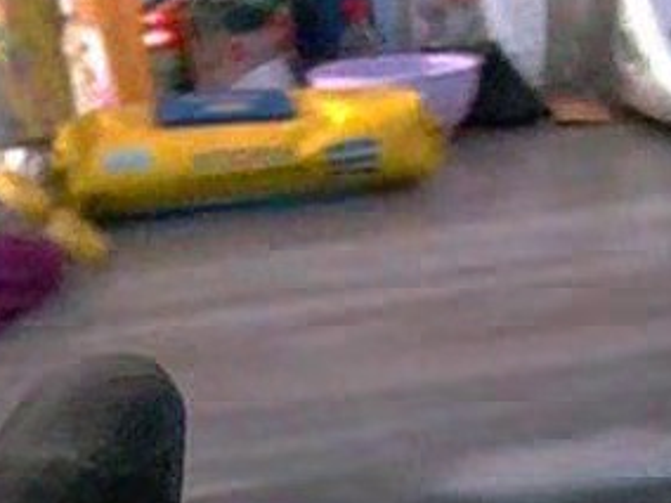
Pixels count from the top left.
**Question:** Tell me how far into the scene pixel (107, 445) sits, measured from the camera. (in cm)
**Answer:** Somewhere near 8.3 centimeters.

**Question:** Depth estimate for pixel (362, 367), please. (in cm)
**Answer:** The camera is 40.1 centimeters from pixel (362, 367).

**Question:** From where this photo was taken, how far away is pixel (131, 17), in cm?
**Answer:** Approximately 75.9 centimeters.

